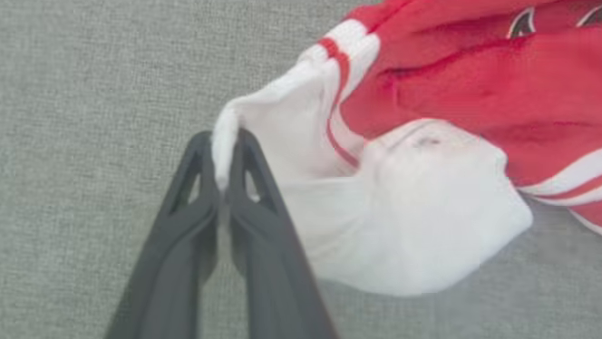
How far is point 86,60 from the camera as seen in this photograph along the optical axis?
0.20m

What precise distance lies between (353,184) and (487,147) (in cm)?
4.8

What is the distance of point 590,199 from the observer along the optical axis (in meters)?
0.18

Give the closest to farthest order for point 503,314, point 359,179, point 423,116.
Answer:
point 359,179
point 423,116
point 503,314

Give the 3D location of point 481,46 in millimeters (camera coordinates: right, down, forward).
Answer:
(72, -50, 184)

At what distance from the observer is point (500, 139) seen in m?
0.18

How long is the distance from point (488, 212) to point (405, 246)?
30 millimetres

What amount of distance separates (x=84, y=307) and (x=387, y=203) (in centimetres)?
13.4

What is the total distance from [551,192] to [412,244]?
0.244 ft

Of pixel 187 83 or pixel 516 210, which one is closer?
pixel 516 210

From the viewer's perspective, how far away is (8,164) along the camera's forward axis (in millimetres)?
188

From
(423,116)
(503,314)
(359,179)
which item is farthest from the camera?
(503,314)

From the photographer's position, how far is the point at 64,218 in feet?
0.62

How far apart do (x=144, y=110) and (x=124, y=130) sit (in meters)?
0.01

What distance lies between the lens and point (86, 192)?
190 mm

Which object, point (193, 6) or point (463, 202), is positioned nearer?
point (463, 202)

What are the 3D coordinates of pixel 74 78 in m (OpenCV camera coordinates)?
(-0.107, -0.042, 0.196)

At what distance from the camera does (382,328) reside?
0.653ft

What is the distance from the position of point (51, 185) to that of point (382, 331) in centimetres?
15.5

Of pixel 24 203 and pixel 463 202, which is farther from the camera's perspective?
pixel 24 203

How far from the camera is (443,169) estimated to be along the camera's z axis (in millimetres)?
146

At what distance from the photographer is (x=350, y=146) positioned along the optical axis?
15.3 centimetres

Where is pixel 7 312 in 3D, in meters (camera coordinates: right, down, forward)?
(-0.124, 0.061, 0.182)
